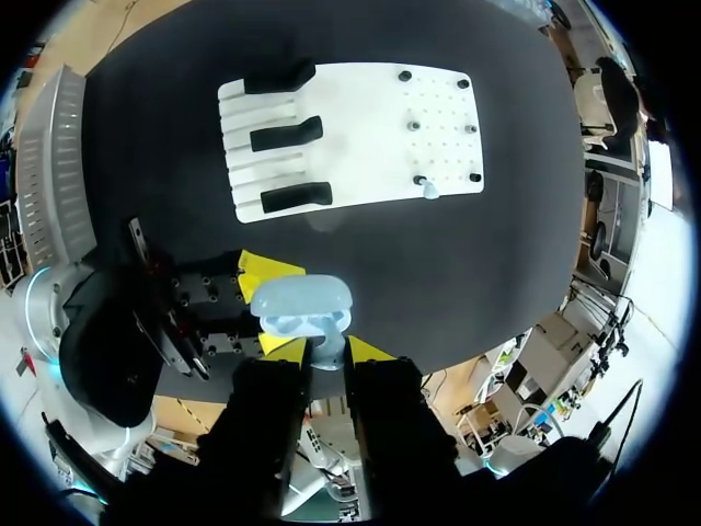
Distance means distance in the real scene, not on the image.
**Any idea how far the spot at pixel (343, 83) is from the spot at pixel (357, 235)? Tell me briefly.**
Close to 16.8 cm.

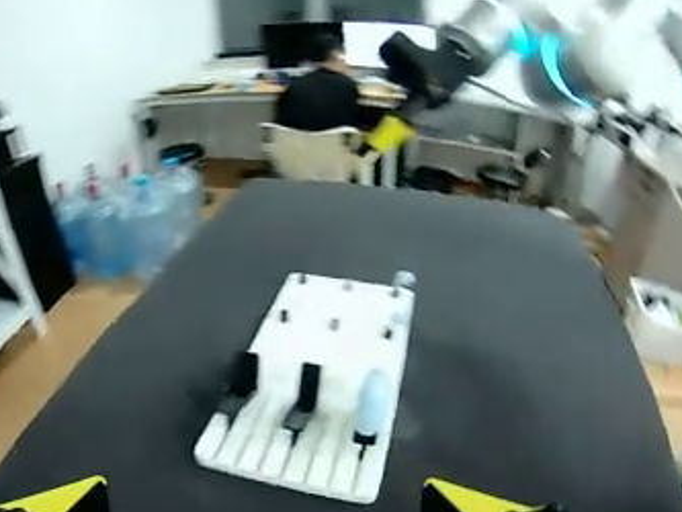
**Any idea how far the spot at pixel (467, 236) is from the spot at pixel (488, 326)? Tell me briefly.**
Close to 23.7 cm.

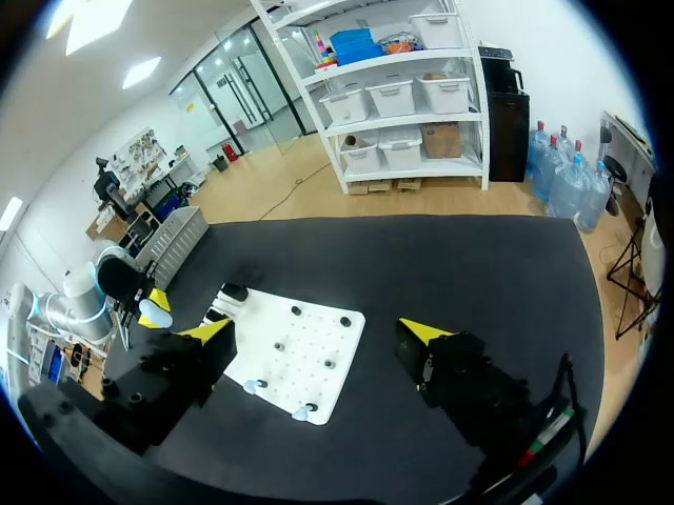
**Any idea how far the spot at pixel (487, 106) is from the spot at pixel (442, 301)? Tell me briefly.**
Close to 134.1 cm.

